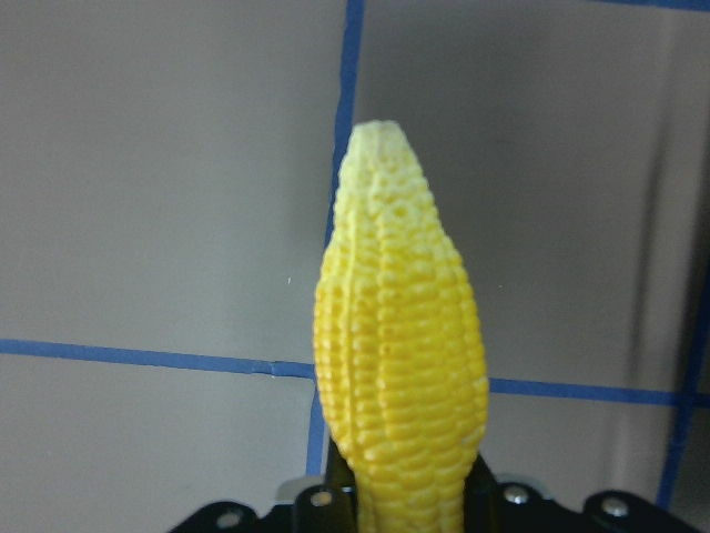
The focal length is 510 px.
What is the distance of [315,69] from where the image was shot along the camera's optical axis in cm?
30.5

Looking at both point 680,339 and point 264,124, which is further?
point 680,339

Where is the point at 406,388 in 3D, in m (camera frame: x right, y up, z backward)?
(0.011, -0.026, -0.113)

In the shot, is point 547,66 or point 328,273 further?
point 547,66

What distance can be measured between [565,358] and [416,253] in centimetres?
26.2

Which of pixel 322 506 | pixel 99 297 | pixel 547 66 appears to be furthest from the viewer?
pixel 99 297

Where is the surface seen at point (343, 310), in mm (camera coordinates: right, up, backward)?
(-3, -9, -117)

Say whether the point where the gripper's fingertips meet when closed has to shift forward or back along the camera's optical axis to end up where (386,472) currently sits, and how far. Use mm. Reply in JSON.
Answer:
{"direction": "back", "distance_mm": 46}

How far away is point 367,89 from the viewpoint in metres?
0.308

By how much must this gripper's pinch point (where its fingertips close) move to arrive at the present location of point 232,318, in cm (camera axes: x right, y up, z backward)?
(-9.4, 2.5, -17.4)

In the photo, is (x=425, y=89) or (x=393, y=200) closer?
(x=393, y=200)

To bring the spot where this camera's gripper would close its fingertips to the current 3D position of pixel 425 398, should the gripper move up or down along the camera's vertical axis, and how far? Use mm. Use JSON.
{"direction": "up", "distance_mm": 29}

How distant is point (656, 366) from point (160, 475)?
1.122 ft

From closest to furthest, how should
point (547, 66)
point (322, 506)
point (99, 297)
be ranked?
point (322, 506) < point (547, 66) < point (99, 297)

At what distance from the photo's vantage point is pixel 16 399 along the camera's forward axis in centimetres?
34.3

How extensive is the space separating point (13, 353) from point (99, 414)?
0.068 m

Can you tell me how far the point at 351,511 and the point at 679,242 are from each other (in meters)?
0.301

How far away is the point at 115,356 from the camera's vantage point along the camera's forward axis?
13.29 inches

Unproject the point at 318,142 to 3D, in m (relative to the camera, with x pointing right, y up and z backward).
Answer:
(-0.024, 0.077, -0.313)

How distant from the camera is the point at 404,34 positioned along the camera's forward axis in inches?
11.92

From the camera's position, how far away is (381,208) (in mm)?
118

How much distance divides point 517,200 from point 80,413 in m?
0.319

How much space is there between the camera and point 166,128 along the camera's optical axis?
1.020 ft

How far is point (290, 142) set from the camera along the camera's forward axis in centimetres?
31.3

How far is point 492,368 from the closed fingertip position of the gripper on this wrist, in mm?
195

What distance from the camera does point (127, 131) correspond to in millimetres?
311

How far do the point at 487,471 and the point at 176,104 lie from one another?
0.270 metres
